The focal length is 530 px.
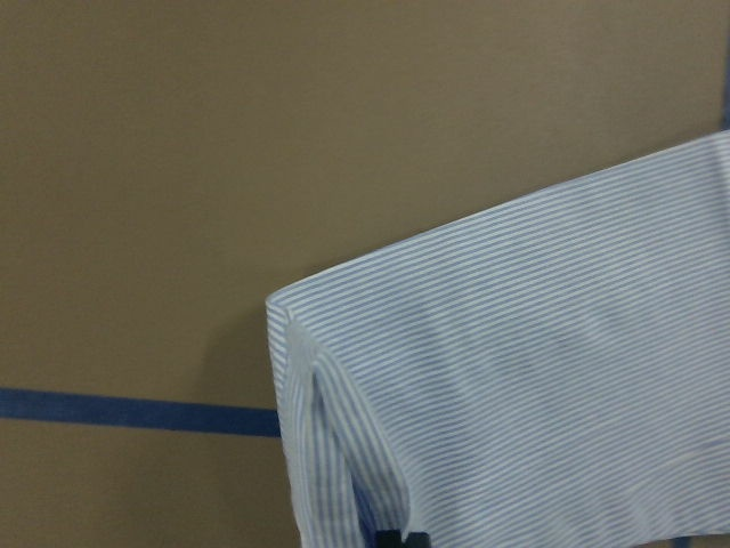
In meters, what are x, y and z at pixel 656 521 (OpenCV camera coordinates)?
(0.127, 0.106, 0.230)

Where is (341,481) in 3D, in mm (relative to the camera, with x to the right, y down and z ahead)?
(-8, 65, 168)

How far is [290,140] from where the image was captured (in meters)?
0.205

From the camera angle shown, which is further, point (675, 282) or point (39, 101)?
point (675, 282)

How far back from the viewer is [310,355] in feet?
0.599

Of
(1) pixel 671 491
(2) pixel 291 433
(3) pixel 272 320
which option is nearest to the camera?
(2) pixel 291 433

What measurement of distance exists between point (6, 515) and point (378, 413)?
132mm

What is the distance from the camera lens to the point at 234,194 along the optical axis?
200mm

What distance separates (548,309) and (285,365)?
0.113m

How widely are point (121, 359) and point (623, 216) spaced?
0.215 m

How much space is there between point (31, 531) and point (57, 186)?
0.389 feet

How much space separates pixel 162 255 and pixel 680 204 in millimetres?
225

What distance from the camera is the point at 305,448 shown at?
169mm

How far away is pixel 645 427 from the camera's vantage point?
233mm

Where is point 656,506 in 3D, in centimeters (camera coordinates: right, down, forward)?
(12.7, 10.0, 23.1)

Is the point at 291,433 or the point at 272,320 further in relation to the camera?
the point at 272,320

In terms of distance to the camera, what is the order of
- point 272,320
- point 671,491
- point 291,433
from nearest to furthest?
point 291,433, point 272,320, point 671,491

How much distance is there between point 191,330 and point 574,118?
7.23 inches

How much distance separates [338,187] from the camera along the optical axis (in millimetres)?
209

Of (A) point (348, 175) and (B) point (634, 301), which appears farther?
(B) point (634, 301)

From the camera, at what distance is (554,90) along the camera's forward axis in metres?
0.232

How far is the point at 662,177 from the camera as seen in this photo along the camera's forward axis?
0.790ft

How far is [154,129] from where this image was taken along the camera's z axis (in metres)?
0.194
